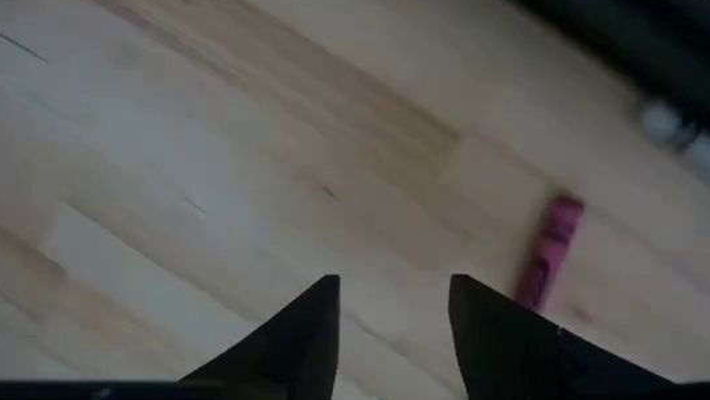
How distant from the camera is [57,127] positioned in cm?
14.9

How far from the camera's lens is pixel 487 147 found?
133mm

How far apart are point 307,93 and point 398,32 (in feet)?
0.109

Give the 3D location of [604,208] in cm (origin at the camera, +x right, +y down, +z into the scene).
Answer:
(7.7, 0.3, 13.2)

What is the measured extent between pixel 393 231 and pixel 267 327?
0.244 feet

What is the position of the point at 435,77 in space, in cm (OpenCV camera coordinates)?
(2.4, -3.7, 13.1)

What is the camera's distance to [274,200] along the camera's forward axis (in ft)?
0.473

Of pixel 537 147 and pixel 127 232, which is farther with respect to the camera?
pixel 127 232

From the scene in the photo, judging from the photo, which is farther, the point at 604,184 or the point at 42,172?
the point at 42,172

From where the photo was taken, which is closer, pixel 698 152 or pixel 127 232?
pixel 698 152

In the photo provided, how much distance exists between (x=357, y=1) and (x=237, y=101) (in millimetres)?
48

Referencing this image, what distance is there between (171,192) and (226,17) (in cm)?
6.0

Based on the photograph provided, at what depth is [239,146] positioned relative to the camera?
142 millimetres

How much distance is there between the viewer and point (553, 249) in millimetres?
133

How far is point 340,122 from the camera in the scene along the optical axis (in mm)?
137

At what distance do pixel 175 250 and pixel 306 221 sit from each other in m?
0.049

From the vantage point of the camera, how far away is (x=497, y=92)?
13.0 cm

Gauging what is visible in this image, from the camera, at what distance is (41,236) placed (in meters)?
0.157

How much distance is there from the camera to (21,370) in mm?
169

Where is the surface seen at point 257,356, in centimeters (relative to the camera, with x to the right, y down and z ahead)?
(-1.4, 2.3, 6.3)

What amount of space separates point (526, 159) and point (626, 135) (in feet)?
0.096
